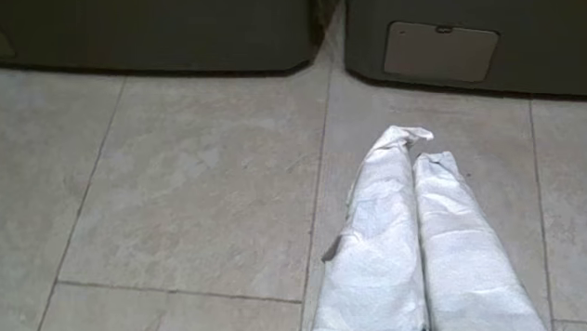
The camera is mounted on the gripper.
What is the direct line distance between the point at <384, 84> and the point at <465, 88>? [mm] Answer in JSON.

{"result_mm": 135}

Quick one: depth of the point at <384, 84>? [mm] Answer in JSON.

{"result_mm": 1031}

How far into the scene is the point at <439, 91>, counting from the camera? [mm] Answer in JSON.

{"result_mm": 1018}

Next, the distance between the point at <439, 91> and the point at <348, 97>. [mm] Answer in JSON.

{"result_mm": 154}

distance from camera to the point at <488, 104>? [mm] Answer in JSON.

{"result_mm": 999}

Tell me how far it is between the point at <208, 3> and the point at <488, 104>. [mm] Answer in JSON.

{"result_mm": 473}

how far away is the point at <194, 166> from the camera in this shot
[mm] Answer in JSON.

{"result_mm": 969}

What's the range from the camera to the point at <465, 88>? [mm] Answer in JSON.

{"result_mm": 994}

